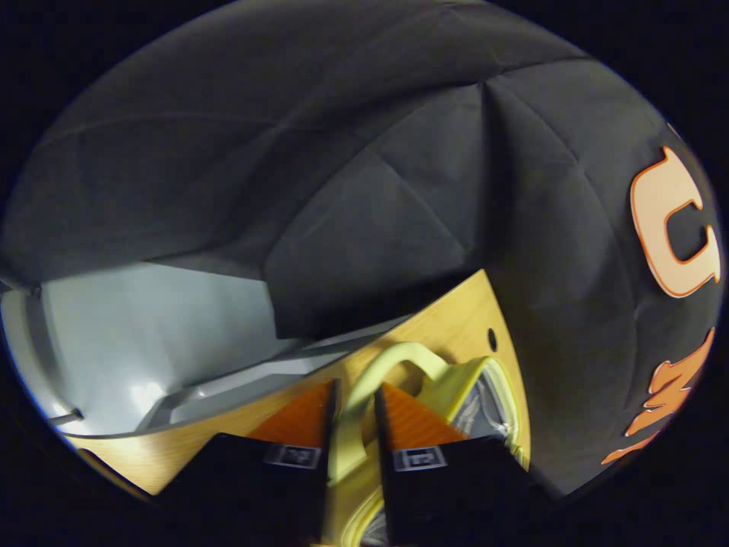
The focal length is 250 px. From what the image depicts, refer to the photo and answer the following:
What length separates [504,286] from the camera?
47.5 cm

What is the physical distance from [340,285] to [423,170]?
43.5 centimetres

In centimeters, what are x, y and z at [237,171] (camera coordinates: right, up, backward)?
(-26.5, 24.4, -41.2)

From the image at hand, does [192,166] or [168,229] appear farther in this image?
[168,229]

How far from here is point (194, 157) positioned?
319mm

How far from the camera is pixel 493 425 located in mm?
227

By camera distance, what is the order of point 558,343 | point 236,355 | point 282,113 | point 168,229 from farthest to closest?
1. point 236,355
2. point 168,229
3. point 558,343
4. point 282,113

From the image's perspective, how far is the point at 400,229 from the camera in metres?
0.560

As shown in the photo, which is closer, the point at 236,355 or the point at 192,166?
the point at 192,166

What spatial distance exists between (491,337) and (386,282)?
0.331 m

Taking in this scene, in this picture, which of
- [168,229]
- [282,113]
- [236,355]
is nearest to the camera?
[282,113]

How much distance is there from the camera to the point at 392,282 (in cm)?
65.1

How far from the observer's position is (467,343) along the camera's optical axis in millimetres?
330

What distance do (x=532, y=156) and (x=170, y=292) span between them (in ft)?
3.868

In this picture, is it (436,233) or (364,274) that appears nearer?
(436,233)

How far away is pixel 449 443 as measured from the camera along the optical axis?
0.062m

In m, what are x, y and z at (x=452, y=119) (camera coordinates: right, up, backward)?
(0.182, 0.355, -0.372)

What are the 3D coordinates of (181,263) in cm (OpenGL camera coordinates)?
(-70.1, 4.7, -72.8)

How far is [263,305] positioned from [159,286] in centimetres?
46.2

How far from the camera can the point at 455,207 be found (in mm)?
478

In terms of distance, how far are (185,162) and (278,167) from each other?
0.672 feet

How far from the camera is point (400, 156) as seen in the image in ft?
1.516

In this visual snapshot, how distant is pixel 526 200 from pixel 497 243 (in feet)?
0.411
